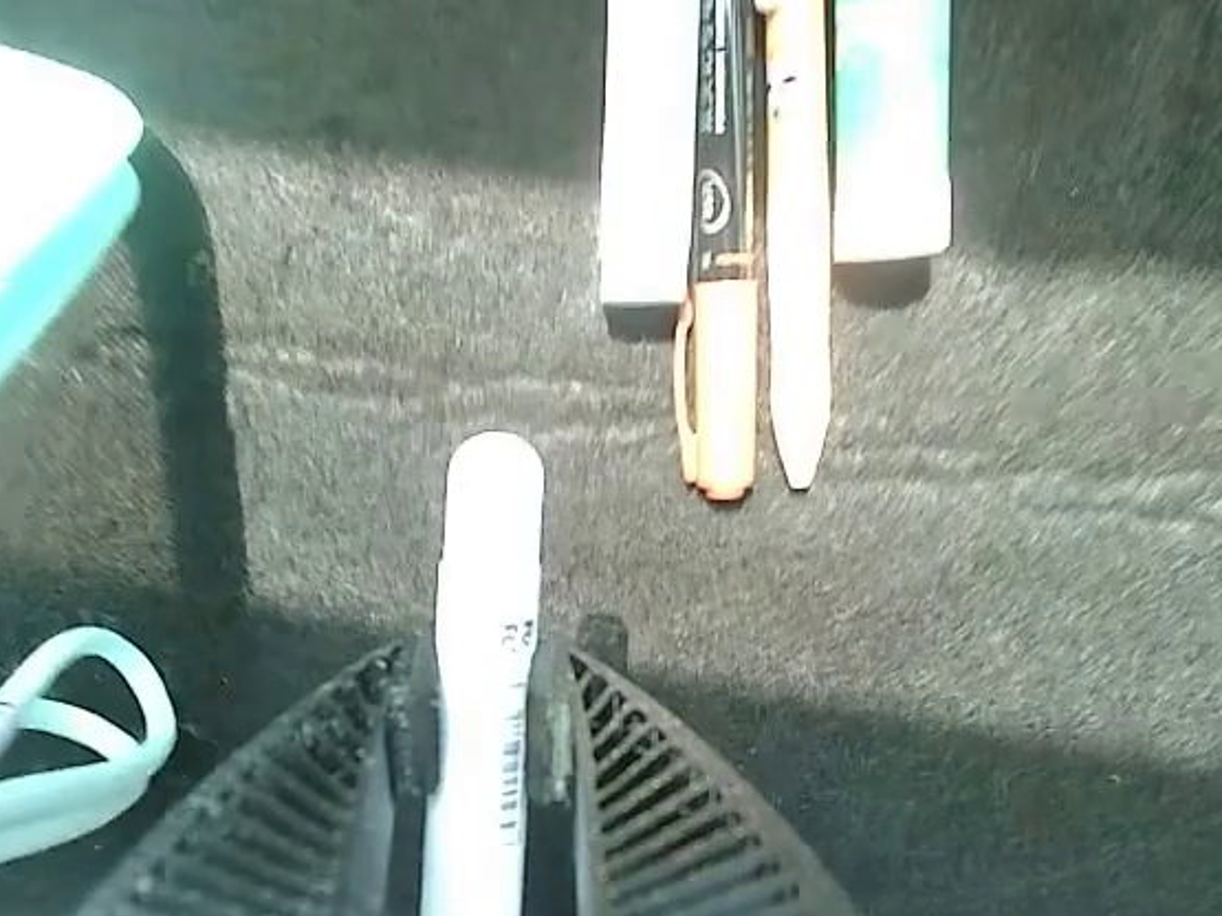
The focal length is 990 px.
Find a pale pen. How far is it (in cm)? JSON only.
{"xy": [798, 265], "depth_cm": 20.1}
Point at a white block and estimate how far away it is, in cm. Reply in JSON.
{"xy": [648, 155], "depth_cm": 19.8}
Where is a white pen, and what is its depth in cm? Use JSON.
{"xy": [478, 573], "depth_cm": 13.9}
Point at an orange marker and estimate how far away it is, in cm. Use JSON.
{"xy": [721, 289], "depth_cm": 20.3}
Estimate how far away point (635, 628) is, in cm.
21.7
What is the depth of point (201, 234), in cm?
20.8
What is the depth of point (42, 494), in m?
0.219
